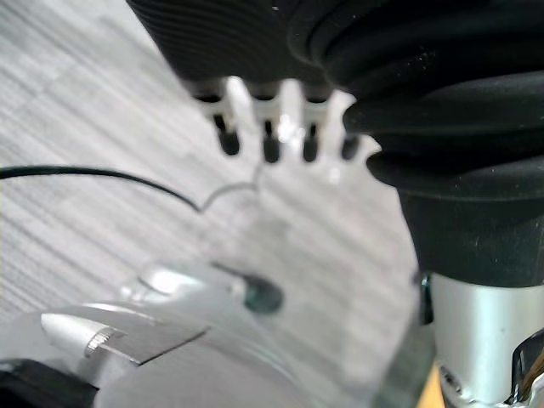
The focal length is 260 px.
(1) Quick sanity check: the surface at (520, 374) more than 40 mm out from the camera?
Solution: yes
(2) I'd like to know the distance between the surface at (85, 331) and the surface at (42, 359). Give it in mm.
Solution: 16 mm
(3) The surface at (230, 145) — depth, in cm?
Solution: 21.0 cm
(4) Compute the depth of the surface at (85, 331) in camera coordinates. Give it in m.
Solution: 0.112 m
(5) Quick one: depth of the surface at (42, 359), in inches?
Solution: 3.9 in
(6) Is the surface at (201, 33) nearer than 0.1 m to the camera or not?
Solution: yes
